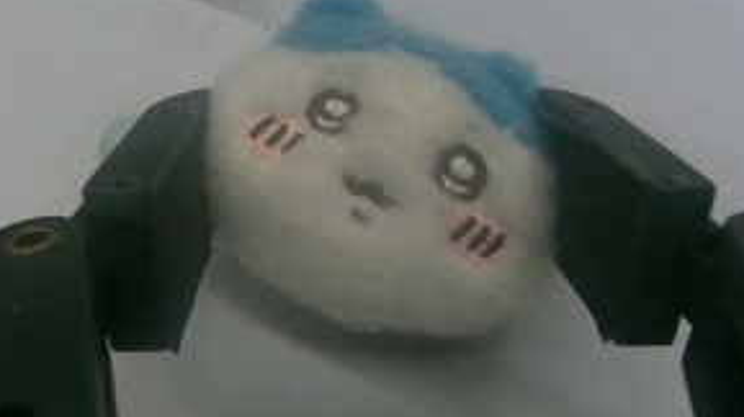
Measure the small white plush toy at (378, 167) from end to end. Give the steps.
Physical size: about 5.3 cm
Endpoints: (211, 93), (552, 245)
Apparent size = sqrt((552 - 211)^2 + (245 - 93)^2) = 373 px
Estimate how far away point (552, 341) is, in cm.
10.4
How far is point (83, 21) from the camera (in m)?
0.128
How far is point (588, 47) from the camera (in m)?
0.125
